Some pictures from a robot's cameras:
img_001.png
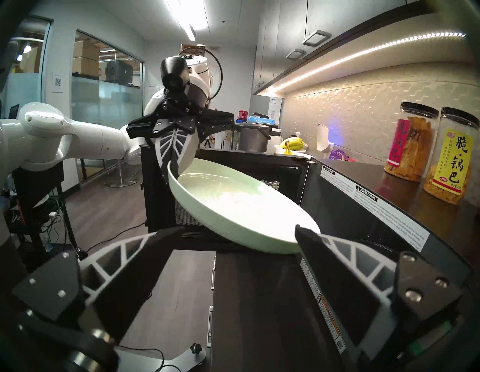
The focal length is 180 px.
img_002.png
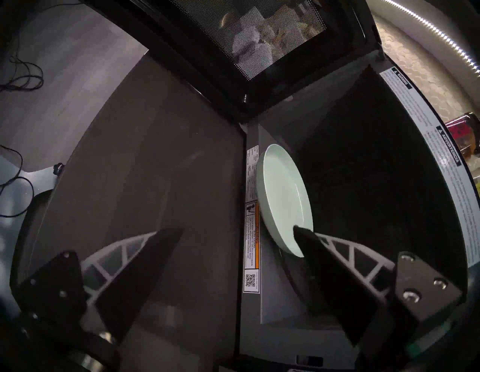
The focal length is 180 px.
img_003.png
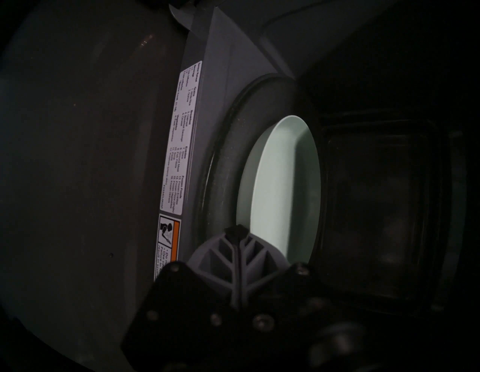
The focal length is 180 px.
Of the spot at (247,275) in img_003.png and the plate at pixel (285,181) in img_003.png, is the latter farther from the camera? yep
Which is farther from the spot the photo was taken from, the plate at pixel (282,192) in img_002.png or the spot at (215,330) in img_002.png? the plate at pixel (282,192) in img_002.png
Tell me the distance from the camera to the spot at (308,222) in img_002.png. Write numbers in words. three hundred forty-three millimetres
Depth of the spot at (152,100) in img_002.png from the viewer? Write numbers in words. two hundred forty-two millimetres
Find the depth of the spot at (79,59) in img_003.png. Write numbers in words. ninety-six millimetres
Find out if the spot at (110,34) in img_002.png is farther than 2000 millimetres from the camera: nope
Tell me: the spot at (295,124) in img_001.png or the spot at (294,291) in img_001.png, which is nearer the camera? the spot at (294,291) in img_001.png
